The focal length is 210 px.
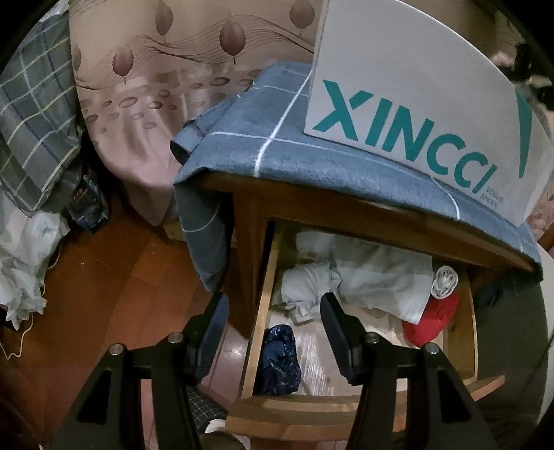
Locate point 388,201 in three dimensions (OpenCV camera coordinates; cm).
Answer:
(6.3, -2.0, 10.4)

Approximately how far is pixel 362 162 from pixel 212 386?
1.774 feet

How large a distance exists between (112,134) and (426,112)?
2.013ft

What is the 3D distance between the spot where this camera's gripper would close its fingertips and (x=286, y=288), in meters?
0.134

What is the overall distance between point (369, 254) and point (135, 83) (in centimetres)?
60.8

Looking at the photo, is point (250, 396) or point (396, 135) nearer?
point (396, 135)

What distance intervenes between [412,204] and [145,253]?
2.267 feet

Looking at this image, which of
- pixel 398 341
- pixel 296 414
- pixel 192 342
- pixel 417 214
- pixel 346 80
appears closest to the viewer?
pixel 192 342

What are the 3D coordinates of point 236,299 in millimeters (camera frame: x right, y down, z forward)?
(-99, 165, 547)

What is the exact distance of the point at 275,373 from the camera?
0.612ft

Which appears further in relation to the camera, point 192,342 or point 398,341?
point 398,341

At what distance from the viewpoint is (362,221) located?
0.178 metres

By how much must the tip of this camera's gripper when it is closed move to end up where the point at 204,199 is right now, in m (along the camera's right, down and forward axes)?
(-0.054, -0.065, 0.032)

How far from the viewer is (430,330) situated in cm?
23.5

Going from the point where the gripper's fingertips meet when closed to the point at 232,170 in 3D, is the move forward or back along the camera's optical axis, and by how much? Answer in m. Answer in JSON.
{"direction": "back", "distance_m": 0.025}

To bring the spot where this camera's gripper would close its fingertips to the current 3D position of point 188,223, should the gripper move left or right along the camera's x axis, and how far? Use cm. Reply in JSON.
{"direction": "left", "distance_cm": 7.1}

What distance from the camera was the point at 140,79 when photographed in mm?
312

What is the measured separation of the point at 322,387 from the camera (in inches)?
9.02

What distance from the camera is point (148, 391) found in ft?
1.221

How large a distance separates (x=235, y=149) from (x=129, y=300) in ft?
1.977

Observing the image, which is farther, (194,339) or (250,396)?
(250,396)

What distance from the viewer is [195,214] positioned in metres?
0.164

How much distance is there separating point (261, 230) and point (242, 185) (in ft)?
0.330

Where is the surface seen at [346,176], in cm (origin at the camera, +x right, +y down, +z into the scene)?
(3.7, -3.1, 10.1)

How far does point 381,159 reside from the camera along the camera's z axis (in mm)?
126

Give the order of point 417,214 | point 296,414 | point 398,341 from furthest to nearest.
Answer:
1. point 398,341
2. point 296,414
3. point 417,214

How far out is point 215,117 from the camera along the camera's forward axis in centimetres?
36.5
